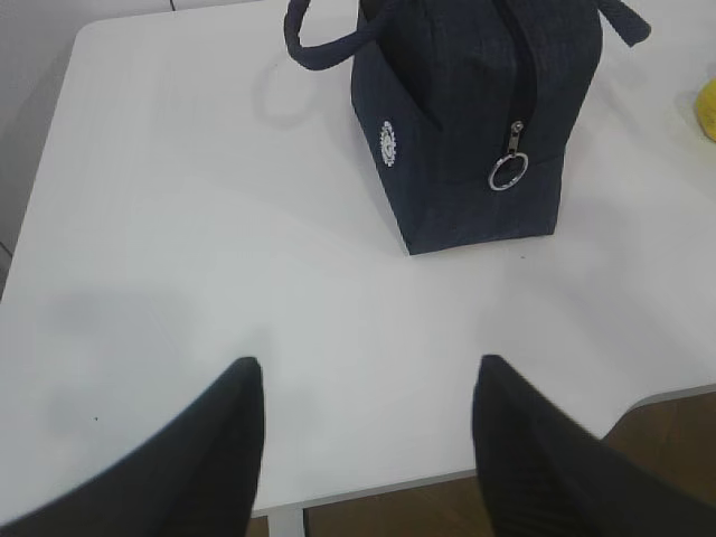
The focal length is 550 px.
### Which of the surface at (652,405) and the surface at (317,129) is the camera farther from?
the surface at (317,129)

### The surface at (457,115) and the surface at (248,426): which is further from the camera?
the surface at (457,115)

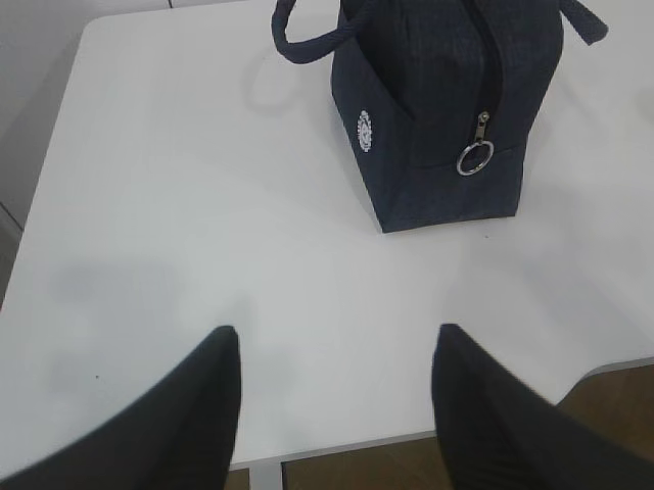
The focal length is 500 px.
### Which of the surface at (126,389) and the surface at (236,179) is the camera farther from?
the surface at (236,179)

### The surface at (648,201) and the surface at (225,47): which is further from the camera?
the surface at (225,47)

